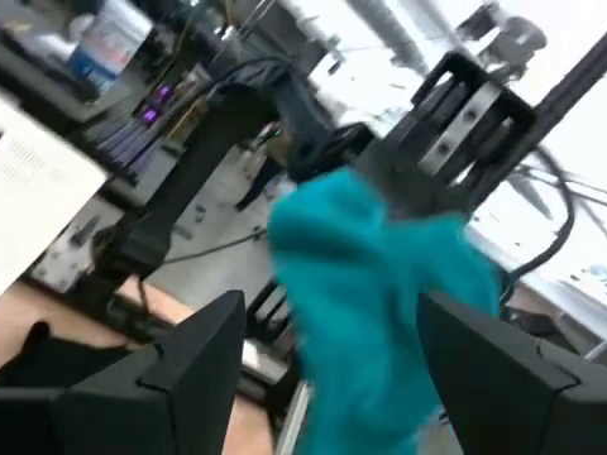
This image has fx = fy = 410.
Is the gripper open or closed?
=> The gripper is open, with a gap between its two dark fingers.
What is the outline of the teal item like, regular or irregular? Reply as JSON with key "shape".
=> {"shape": "irregular"}
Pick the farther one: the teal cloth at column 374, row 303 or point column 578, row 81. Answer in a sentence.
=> Point column 578, row 81 is the more distant one.
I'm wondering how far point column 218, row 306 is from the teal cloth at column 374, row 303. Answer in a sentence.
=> I'd say 2.2 inches.
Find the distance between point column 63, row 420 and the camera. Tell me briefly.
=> Roughly 1.4 inches from the viewpoint.
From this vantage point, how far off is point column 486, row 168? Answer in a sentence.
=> Point column 486, row 168 sits about 8.7 inches away.
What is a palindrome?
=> A palindrome is a word or phrase that reads the same forwards and backwards, such as "level".
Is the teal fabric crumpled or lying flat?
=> Crumpled and bunched up
